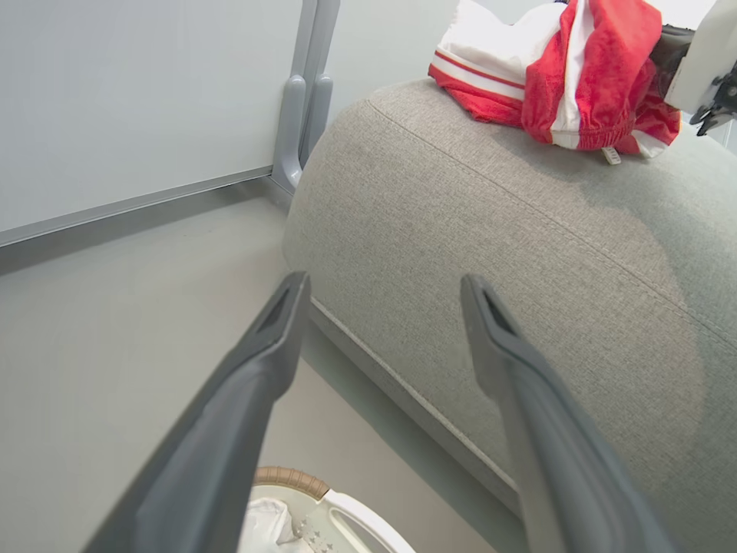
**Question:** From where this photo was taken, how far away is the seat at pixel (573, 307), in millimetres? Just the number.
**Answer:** 262

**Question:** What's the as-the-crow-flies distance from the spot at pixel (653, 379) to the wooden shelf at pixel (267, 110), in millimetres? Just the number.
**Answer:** Wooden shelf not visible.

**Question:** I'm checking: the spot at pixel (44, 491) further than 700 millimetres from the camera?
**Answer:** No.

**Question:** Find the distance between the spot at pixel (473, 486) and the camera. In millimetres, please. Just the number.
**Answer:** 450

